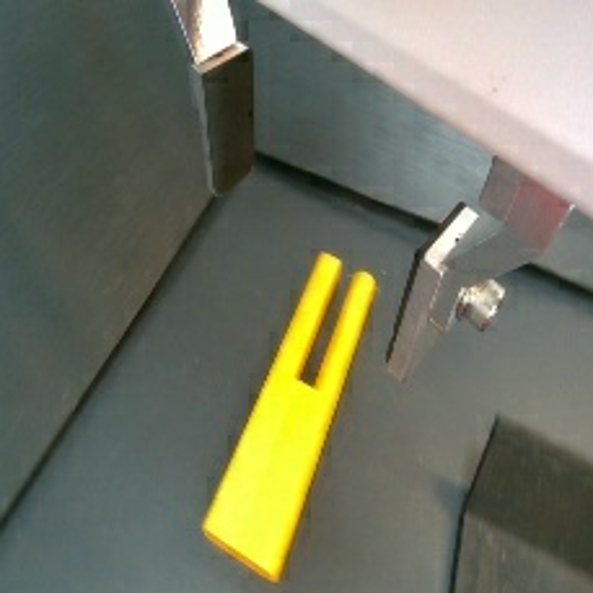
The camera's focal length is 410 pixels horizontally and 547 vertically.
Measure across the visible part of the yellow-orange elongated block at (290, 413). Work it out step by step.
Physical span ~ 3.9 cm
Edges: (257, 403), (328, 426)
Span in the image = sqrt((328 - 257)**2 + (426 - 403)**2) = 75 px
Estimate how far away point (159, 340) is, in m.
0.254
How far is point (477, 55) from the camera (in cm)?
6.3
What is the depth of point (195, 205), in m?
0.289
